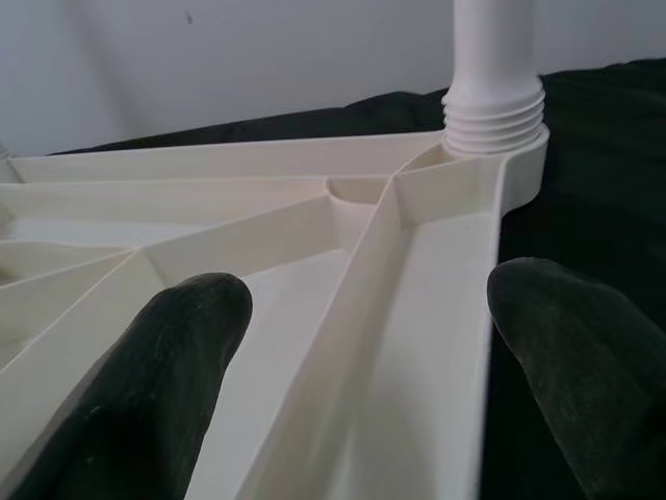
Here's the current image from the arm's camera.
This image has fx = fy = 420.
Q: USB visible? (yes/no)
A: no
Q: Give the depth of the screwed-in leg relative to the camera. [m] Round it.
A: 0.22 meters
